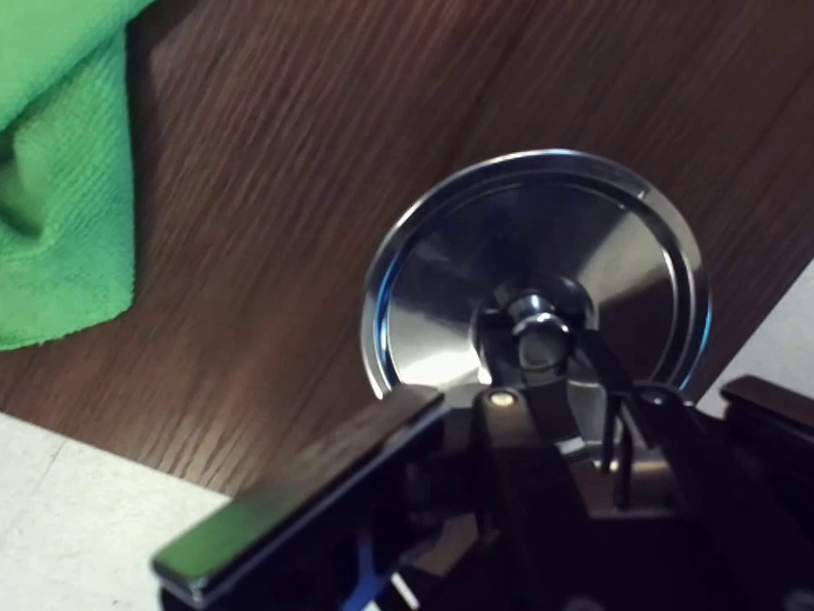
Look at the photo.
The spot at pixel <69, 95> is 0.015 meters above the table.
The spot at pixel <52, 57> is 0.020 meters above the table.
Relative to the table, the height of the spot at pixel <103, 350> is 0.000 meters.
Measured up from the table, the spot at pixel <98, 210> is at 0.020 meters.
